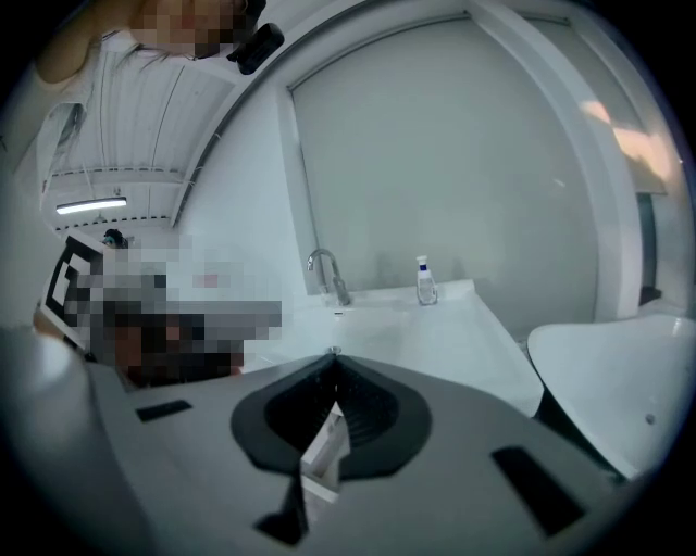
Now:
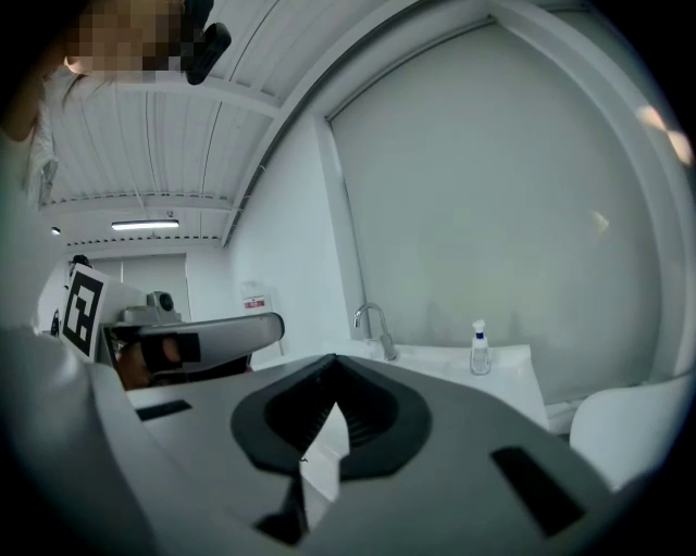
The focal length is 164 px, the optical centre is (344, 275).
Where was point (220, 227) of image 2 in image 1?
[169, 204]
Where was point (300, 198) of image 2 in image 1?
[256, 162]
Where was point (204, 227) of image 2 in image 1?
[153, 205]
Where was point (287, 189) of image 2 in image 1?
[243, 155]
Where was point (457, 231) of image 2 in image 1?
[402, 189]
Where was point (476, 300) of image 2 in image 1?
[421, 248]
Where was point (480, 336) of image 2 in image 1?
[423, 267]
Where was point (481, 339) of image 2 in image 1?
[424, 270]
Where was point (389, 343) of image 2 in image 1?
[343, 289]
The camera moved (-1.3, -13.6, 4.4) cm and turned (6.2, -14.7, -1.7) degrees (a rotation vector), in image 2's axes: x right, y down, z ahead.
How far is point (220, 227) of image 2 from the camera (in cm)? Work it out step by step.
Match in image 1: (169, 204)
Lens distortion: too large to triangulate
Depth ≈ 302.0 cm
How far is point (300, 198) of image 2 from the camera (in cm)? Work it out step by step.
Match in image 1: (256, 162)
Lens distortion: too large to triangulate
Depth ≈ 111.3 cm
